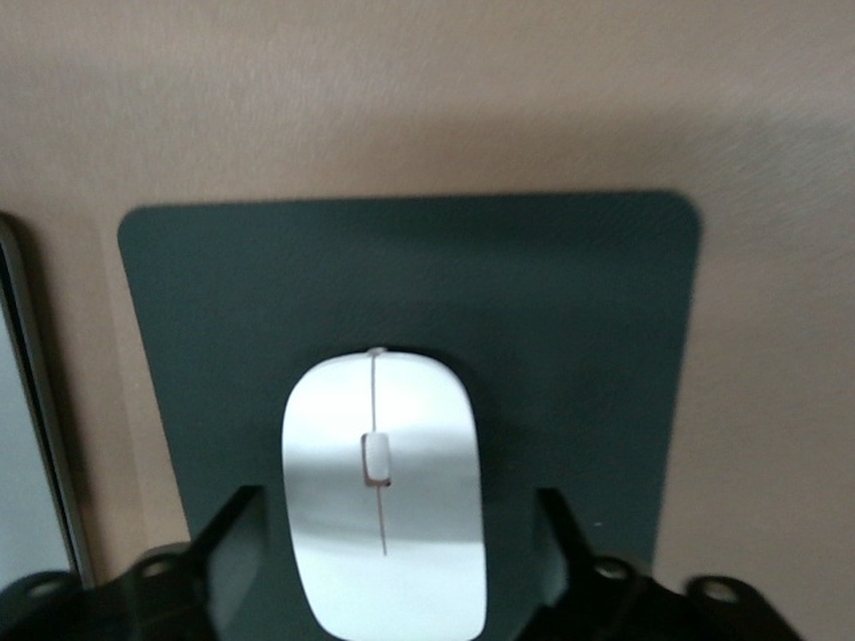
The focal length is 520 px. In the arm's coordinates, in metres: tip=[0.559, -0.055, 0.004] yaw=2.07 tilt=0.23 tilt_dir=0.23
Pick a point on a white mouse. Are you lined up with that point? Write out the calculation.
White mouse: pixel (381, 468)
Where the gripper would land: (399, 521)
Gap right in the picture ≈ -0.002 m
Gap up in the picture ≈ 0.027 m
Picture right, in the arm's axes = (cos(yaw), sin(yaw)) = (cos(2.07), sin(2.07)) = (-0.479, 0.878)
Picture up, in the arm's axes = (-sin(yaw), cos(yaw)) = (-0.878, -0.479)
Move = gap right × picture right + gap up × picture up = -0.002 × (-0.479, 0.878) + 0.027 × (-0.878, -0.479) = (-0.023, -0.015) m
Goal = tip + move = (0.559, -0.055) + (-0.023, -0.015) = (0.536, -0.070) m
Distance to move = √((-0.023)² + (-0.015)²) = 0.027 m
Lined up (within 0.02 m)? 0.027 ≥ 0.02, so no
